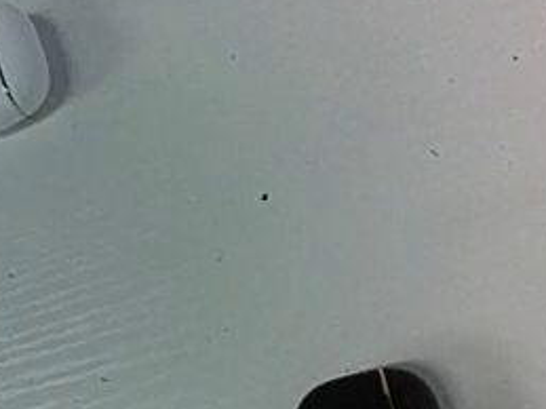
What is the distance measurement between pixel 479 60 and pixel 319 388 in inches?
5.18

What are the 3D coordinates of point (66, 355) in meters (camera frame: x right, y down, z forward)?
(-0.070, 0.051, 0.236)

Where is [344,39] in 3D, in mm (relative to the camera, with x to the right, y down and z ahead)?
(27, -61, 265)

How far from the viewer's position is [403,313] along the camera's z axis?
22.8 centimetres

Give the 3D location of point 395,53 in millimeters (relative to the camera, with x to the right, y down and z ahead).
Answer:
(45, -55, 260)

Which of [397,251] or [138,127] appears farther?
[138,127]

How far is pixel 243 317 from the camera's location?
23.4 centimetres

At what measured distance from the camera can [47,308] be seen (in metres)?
0.242

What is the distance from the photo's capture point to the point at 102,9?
0.284m

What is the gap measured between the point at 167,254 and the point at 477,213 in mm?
105

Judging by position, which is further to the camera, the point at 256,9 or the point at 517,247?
the point at 256,9

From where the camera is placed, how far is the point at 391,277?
232mm

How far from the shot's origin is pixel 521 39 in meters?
0.257

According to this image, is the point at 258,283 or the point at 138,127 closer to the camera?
the point at 258,283

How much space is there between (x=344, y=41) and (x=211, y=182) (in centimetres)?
7.3

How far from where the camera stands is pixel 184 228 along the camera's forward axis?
0.246 m

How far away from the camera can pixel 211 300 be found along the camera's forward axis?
0.236m

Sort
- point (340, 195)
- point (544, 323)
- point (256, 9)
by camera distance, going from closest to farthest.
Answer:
1. point (544, 323)
2. point (340, 195)
3. point (256, 9)

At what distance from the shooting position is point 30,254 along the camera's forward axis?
250 millimetres

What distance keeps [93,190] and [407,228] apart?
0.111 m

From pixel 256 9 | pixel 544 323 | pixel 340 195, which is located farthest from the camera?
pixel 256 9

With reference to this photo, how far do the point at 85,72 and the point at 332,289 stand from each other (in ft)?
0.420

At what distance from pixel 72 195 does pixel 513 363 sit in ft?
0.534
